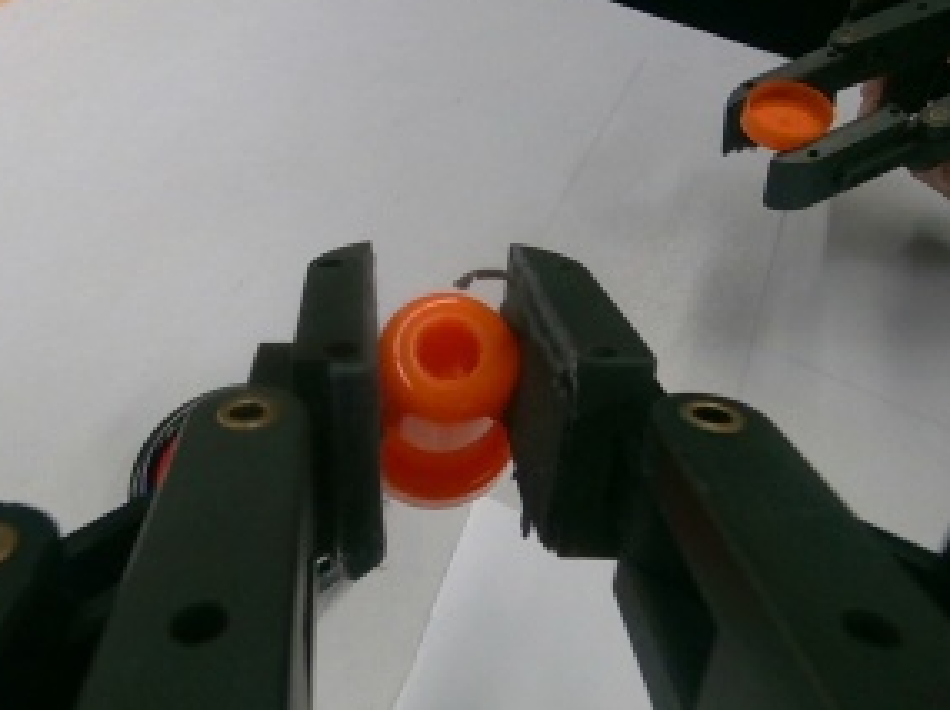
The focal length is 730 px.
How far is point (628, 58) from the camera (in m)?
0.404
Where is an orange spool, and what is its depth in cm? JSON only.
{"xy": [445, 338], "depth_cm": 10.3}
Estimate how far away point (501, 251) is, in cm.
29.3
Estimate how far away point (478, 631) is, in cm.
19.8
